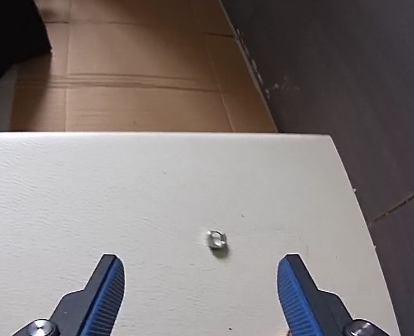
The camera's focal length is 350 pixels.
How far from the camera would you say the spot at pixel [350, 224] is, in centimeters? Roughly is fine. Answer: 27 cm
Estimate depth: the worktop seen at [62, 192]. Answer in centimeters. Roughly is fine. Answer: 20 cm
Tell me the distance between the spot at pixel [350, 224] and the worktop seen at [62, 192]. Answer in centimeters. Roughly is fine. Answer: 22 cm
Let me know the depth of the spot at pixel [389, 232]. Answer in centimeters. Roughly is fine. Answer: 61 cm
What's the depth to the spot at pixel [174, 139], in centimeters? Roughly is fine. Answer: 25 cm
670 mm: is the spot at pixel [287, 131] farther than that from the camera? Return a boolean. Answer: True
